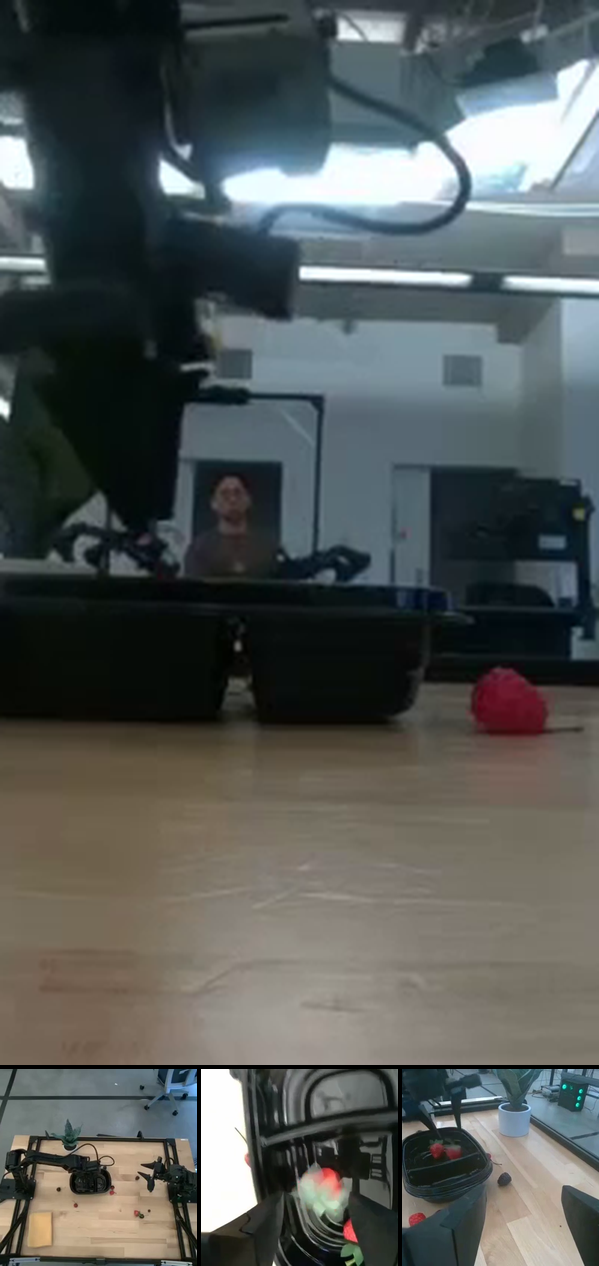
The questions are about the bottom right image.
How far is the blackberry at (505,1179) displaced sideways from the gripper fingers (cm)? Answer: left: 1.2 cm
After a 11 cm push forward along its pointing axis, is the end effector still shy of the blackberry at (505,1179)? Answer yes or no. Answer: yes
